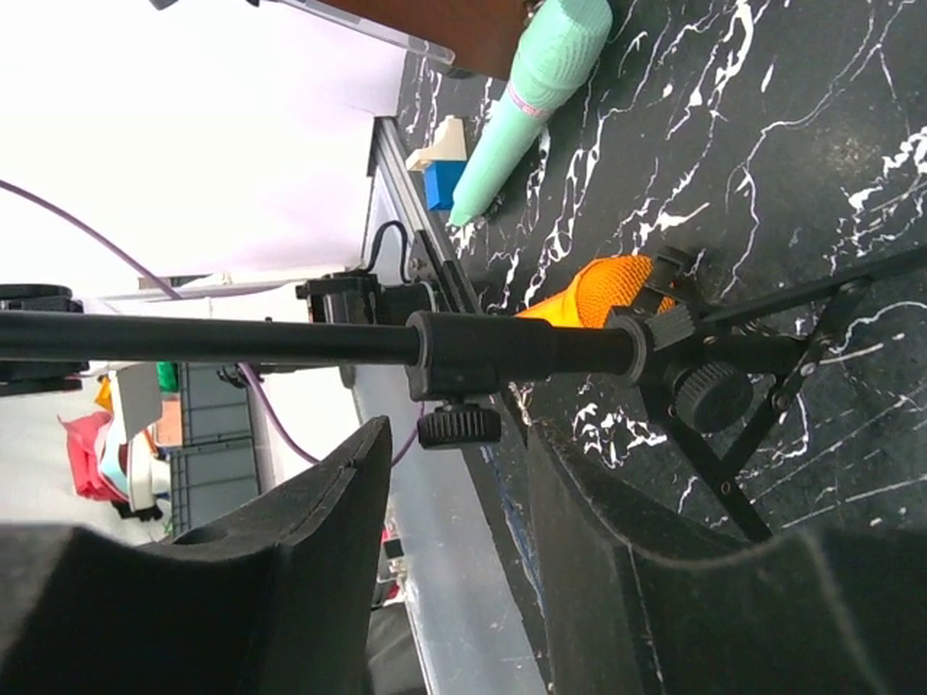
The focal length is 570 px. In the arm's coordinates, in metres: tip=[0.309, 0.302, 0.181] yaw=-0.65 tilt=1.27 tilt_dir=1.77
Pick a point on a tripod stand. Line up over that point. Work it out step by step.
Tripod stand: at (690, 358)
Spot straight below the gripper: (473, 426)
Offset right in the image ~ 0.002 m
Offset up in the image ~ 0.014 m
Image right, in the arm's axes = (cos(yaw), sin(yaw)) = (cos(-0.65), sin(-0.65)) = (0.796, -0.605)
Image up, in the arm's axes = (-sin(yaw), cos(yaw)) = (0.605, 0.796)
Move = offset right * image right + offset up * image up = 0.002 * (0.796, -0.605) + 0.014 * (0.605, 0.796) = (0.010, 0.010) m
New position = tip + move = (0.309, 0.302) + (0.010, 0.010) = (0.319, 0.312) m
Distance to move = sqrt(0.010**2 + 0.010**2) = 0.014 m
Lined up already (within 0.02 m)? 0.014 < 0.02, so yes
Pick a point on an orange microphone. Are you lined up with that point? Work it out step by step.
Orange microphone: at (610, 283)
Spot straight below the gripper: (473, 426)
Offset right in the image ~ -0.100 m, ignoring height (the point only appears right of the landing spot because of the viewpoint)
Offset up in the image ~ 0.031 m
Image right, in the arm's axes = (cos(yaw), sin(yaw)) = (cos(-0.65), sin(-0.65)) = (0.796, -0.605)
Image up, in the arm's axes = (-sin(yaw), cos(yaw)) = (0.605, 0.796)
Move = offset right * image right + offset up * image up = -0.100 * (0.796, -0.605) + 0.031 * (0.605, 0.796) = (-0.061, 0.085) m
New position = tip + move = (0.309, 0.302) + (-0.061, 0.085) = (0.248, 0.387) m
Distance to move = sqrt((-0.061)**2 + 0.085**2) = 0.105 m
Lined up (within 0.02 m)? 0.105 >= 0.02, so no
